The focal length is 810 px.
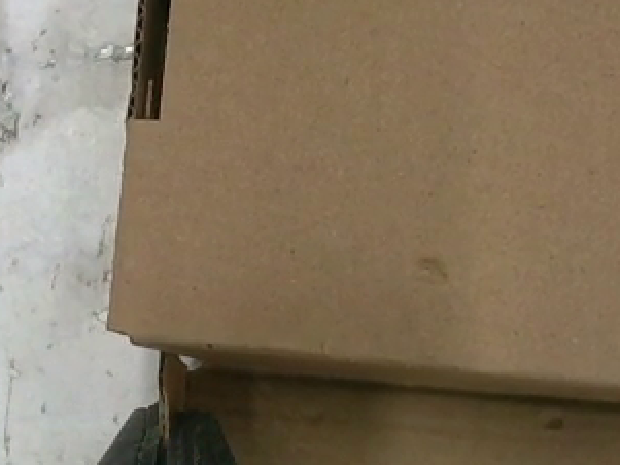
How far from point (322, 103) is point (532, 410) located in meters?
0.067

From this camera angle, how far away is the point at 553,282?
110mm

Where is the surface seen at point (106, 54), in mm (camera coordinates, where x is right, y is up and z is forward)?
(-44, 38, 173)

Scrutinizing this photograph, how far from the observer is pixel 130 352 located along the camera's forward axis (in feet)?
0.548

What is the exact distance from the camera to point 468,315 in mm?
110

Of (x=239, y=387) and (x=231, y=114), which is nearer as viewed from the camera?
(x=231, y=114)

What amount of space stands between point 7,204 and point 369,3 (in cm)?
9.4

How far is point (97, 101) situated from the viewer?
0.172m

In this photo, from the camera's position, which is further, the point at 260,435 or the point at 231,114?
the point at 260,435

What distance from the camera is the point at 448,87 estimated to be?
0.377 ft

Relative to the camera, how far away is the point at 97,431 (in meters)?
0.165

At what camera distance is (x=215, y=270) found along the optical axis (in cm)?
11.1

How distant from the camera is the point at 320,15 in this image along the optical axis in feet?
0.383

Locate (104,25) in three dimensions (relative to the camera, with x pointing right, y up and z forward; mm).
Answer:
(-44, 44, 174)

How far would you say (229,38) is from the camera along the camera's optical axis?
116 millimetres

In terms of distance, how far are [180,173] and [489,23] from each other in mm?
46

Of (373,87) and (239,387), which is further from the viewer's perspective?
(239,387)

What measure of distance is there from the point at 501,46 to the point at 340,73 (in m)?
0.022

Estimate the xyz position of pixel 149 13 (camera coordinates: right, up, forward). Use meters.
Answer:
(-0.023, 0.032, 0.120)

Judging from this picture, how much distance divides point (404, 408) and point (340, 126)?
0.056 m
